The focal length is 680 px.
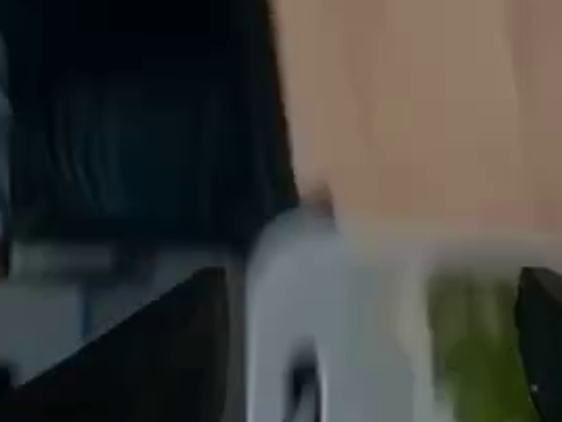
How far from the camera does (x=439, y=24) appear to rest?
0.228 meters

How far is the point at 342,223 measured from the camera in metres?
0.265

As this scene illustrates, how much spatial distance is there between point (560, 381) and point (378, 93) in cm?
17.2

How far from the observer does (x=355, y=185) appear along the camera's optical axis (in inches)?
10.21

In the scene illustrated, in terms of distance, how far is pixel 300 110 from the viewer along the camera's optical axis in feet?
0.900

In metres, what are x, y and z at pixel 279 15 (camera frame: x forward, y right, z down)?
(0.278, 0.000, -0.080)

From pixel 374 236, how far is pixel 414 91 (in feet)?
0.181

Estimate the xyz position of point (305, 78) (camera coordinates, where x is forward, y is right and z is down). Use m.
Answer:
(0.272, 0.010, -0.053)

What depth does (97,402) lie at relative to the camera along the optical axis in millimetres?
66

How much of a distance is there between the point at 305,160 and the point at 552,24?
0.363ft

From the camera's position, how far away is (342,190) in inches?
10.37

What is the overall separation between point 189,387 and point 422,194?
16.9 cm

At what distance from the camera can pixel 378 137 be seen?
25.0cm

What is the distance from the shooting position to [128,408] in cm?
6.7

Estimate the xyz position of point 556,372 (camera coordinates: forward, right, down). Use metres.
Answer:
(0.091, 0.037, 0.022)

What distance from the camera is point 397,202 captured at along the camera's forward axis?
24.7 centimetres
